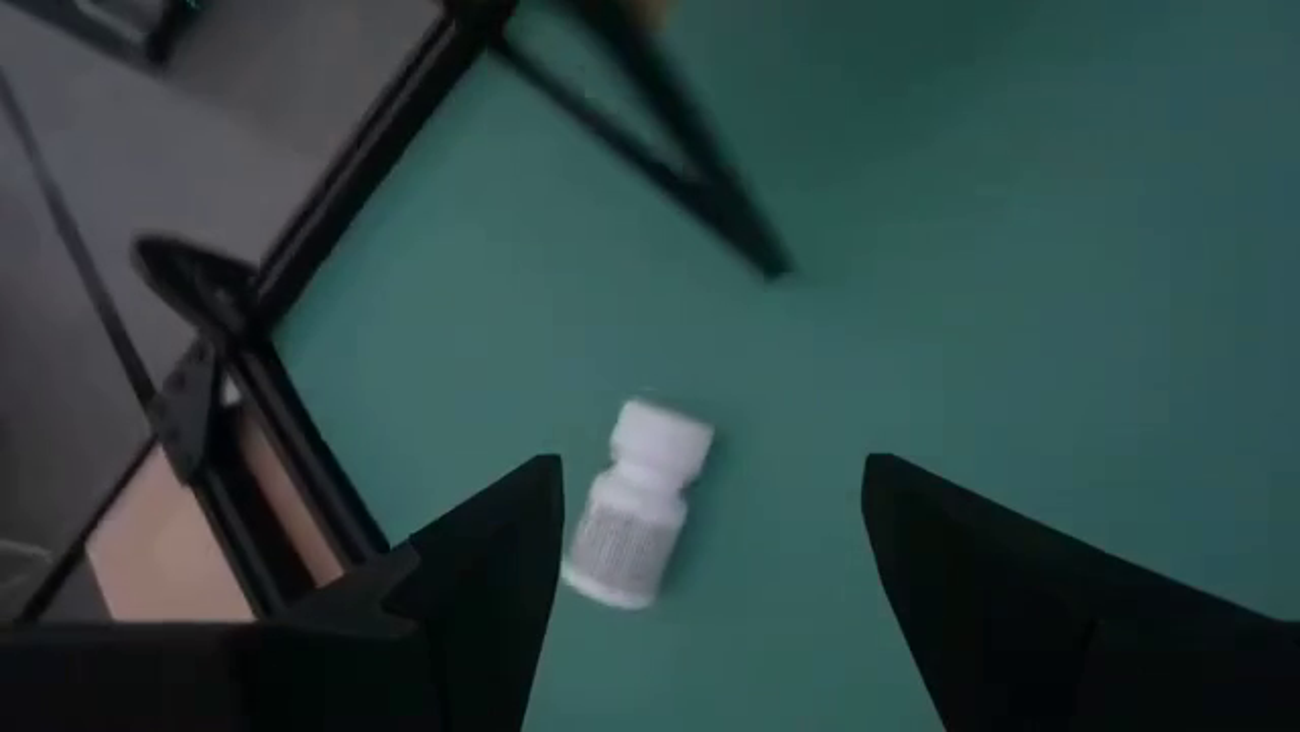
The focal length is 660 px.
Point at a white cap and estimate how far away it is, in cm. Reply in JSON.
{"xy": [661, 440], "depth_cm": 22.7}
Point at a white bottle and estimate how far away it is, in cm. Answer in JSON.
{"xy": [634, 517], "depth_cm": 22.5}
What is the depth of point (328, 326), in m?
0.342
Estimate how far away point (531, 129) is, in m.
0.312
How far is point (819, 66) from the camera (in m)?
0.261
